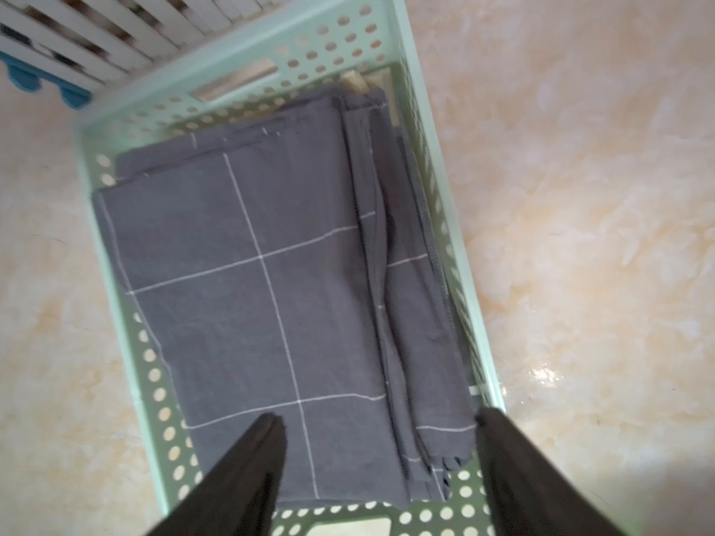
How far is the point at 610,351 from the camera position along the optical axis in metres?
0.222

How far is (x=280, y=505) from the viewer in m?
0.227

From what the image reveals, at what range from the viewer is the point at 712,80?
0.652 feet

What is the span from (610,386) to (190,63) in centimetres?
37.2

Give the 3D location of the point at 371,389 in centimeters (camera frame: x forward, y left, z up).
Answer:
(20.0, -1.0, -7.5)

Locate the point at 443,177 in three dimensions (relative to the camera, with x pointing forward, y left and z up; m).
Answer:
(0.169, -0.050, 0.048)

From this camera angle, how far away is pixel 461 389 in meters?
0.204

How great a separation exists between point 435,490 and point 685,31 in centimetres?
35.0

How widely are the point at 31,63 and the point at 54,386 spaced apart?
0.317m

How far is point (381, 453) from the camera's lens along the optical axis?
0.203 m

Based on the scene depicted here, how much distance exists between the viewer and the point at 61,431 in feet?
1.213

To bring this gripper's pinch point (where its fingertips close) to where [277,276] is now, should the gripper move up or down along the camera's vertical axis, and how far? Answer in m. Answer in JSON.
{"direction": "up", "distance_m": 0.045}

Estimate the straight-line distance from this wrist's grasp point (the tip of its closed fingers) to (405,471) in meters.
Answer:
0.136

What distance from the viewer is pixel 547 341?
0.765 ft

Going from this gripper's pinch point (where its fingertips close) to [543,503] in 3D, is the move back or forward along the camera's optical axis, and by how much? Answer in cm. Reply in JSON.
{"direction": "back", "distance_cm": 3.6}

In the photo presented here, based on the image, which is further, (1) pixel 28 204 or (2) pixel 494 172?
(1) pixel 28 204

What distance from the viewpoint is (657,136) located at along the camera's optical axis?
20.8 cm

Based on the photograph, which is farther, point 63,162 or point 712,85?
point 63,162

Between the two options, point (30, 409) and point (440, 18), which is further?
point (30, 409)

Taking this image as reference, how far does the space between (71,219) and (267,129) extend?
30.6cm

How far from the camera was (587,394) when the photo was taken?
8.96 inches

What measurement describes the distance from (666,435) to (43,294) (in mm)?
621

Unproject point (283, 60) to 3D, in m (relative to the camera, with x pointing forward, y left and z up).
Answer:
(0.211, 0.051, 0.135)

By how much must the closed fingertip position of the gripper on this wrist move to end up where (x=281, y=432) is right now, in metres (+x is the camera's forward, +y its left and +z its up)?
(0.003, 0.030, 0.001)

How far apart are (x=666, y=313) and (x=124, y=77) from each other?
0.528 meters
